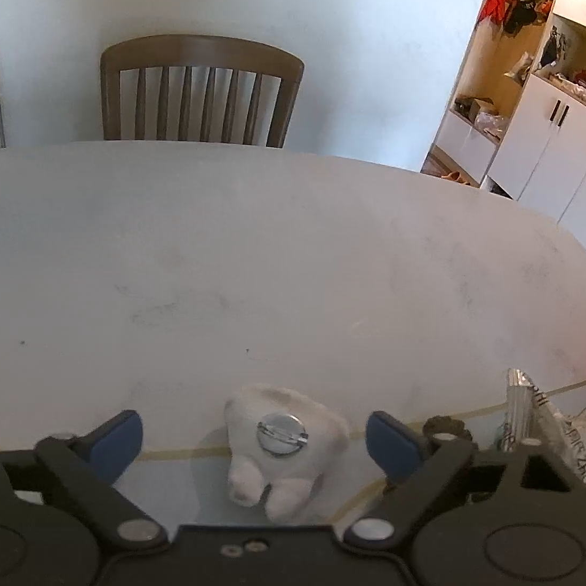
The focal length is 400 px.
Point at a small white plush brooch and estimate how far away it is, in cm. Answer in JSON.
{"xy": [281, 450], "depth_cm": 15.0}
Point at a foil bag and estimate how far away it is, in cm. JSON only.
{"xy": [543, 429], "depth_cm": 14.5}
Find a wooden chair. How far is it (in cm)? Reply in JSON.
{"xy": [201, 51], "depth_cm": 71.9}
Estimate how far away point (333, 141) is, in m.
1.075
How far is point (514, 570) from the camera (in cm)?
4.4
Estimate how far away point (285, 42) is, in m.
0.823
